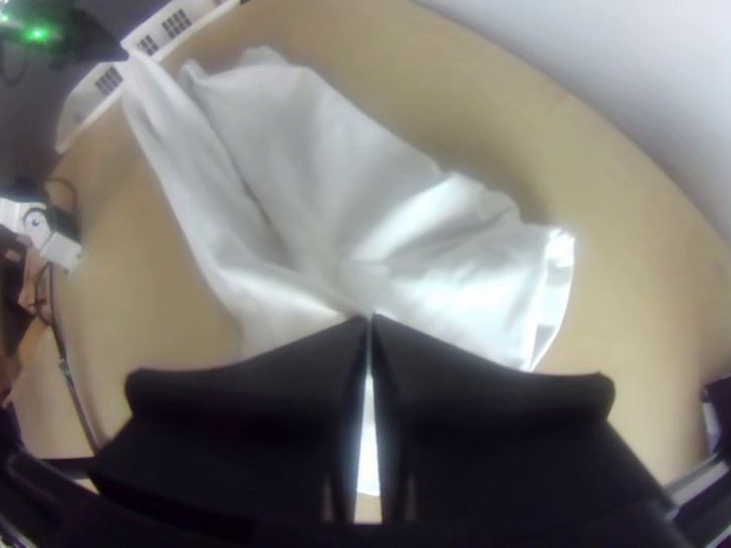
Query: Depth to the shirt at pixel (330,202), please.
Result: 33.5 centimetres
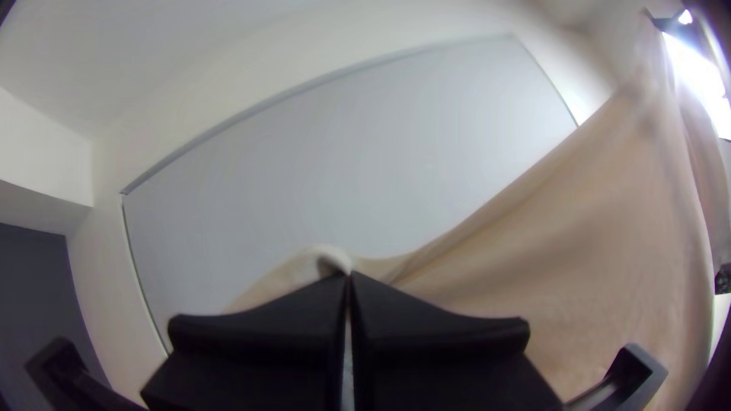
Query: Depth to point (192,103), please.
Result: 81.2 centimetres
